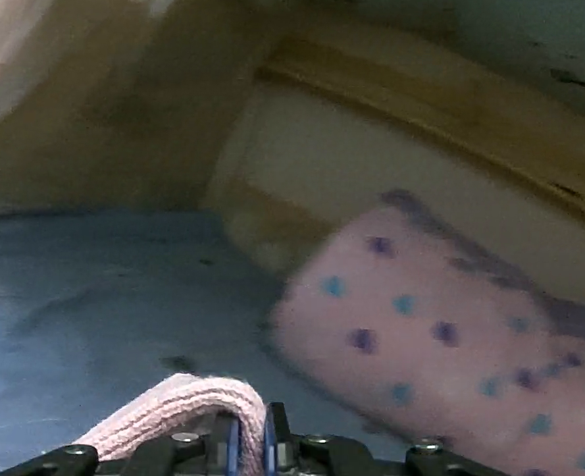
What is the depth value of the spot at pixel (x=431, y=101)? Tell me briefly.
135.9cm or so.

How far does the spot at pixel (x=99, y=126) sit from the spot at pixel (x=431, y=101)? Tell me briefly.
Somewhere around 90.9cm.

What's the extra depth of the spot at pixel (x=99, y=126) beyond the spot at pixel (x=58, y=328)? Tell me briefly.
The gap is 35.5cm.

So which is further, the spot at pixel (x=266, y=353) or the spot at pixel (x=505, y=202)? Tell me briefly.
The spot at pixel (x=505, y=202), by depth.

